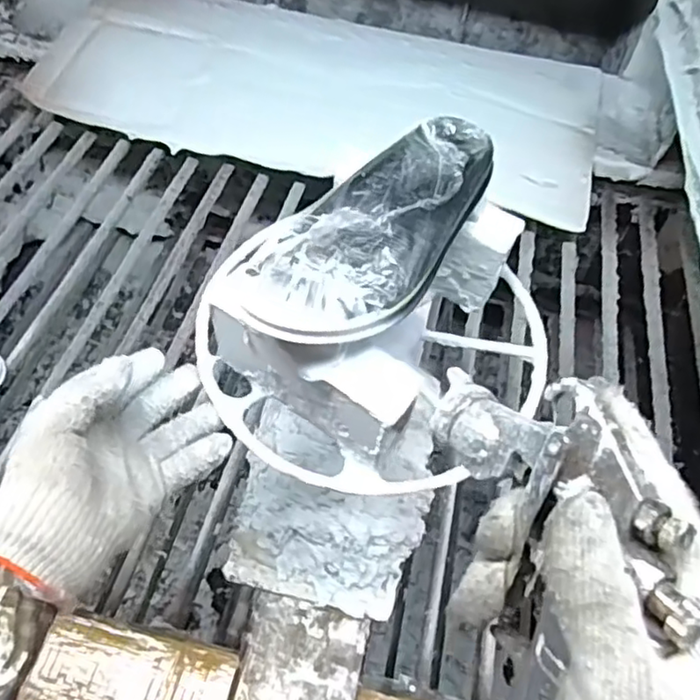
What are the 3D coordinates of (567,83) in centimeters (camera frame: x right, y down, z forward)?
(42.0, -51.6, 122.1)

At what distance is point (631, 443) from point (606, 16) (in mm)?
1691

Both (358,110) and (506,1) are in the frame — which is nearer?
(358,110)

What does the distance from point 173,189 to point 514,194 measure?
1.861ft

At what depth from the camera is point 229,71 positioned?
118.6cm

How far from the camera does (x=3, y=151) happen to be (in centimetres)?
118.2

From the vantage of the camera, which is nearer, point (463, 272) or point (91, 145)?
point (463, 272)

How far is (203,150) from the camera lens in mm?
1091

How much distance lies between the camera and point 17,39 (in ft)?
3.939

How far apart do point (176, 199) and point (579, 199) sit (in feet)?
2.197

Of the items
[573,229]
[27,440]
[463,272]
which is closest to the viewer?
[27,440]

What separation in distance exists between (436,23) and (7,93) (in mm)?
1092

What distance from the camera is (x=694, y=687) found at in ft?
0.676

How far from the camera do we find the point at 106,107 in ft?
3.624

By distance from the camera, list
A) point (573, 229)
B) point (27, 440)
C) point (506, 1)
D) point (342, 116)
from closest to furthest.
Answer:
point (27, 440) → point (573, 229) → point (342, 116) → point (506, 1)

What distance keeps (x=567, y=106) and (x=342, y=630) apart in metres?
0.984

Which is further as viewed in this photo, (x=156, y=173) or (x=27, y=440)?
(x=156, y=173)

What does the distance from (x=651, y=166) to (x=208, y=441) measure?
98.7 cm

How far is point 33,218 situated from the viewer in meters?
1.349

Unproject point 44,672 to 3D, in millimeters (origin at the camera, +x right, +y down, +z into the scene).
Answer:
(-282, 297, 585)

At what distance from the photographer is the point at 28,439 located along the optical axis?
36.9cm

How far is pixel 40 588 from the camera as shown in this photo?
13.42 inches

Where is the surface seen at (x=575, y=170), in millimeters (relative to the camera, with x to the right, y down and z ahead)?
(375, -299, 1054)
